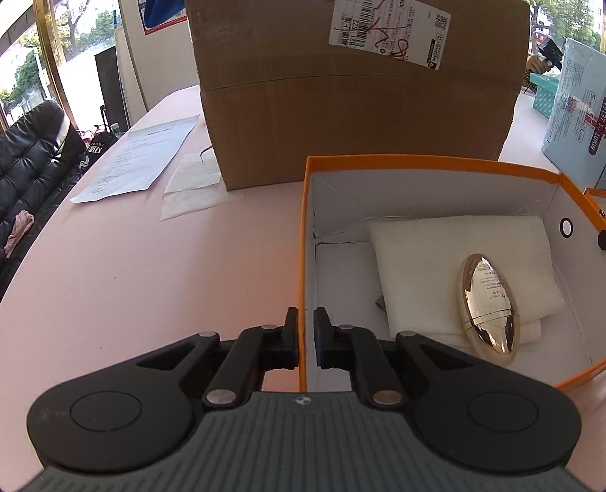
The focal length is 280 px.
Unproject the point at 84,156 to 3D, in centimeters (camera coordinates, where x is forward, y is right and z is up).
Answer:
(125.1, -130.7, 53.7)

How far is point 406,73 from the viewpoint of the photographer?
0.261 m

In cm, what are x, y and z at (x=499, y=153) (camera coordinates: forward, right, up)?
(35.3, 30.8, 14.7)

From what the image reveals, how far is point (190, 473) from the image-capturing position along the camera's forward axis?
0.035m

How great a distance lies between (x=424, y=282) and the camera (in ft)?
0.654

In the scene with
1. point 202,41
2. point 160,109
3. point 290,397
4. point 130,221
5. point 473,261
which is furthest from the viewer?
point 160,109

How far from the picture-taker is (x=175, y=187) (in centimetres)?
39.6

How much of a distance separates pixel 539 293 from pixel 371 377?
223 millimetres

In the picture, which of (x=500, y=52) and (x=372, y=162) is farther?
(x=500, y=52)

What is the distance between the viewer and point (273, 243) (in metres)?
0.305

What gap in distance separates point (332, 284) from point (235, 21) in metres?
0.273

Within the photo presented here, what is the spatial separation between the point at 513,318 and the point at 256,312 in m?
0.216

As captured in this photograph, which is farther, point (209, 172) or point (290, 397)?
point (209, 172)

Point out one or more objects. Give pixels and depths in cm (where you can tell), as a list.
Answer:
- large brown cardboard carton (352, 95): 28.1 cm
- shiny gold oval bottle (489, 303): 17.3 cm
- open orange box (417, 161): 20.0 cm
- black sofa (27, 159)
- folded white cloth (447, 257): 20.7 cm

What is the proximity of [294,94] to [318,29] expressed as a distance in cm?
7.9

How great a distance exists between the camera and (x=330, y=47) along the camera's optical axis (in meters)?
0.239

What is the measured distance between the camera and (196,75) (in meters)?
1.297

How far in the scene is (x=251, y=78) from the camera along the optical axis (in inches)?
10.17
